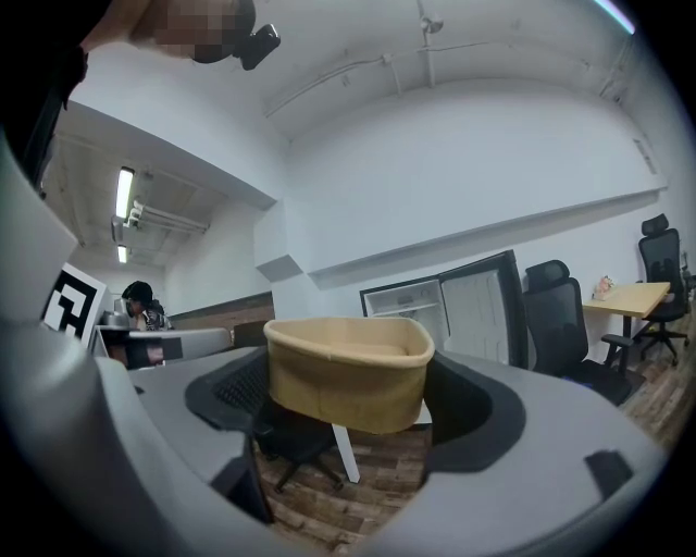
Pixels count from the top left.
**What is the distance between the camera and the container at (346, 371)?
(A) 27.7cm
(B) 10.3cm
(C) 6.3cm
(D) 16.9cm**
(C)

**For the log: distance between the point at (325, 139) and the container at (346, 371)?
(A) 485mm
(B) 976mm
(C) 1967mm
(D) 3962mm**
(C)

